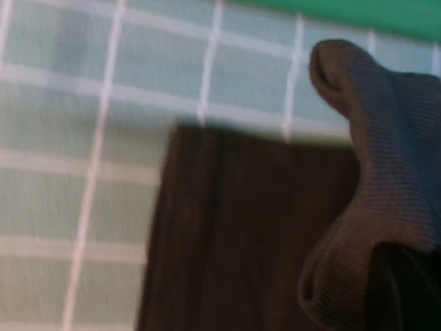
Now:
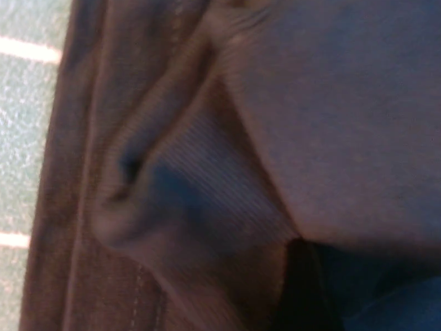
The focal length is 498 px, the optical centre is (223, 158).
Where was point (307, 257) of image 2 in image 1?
on the gripper
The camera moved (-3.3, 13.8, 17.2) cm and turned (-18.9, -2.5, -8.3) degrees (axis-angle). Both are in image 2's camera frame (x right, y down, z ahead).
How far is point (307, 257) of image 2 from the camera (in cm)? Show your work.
Same point in image 1: it moves with the camera, so can't triangulate
Estimated depth ≈ 10.6 cm
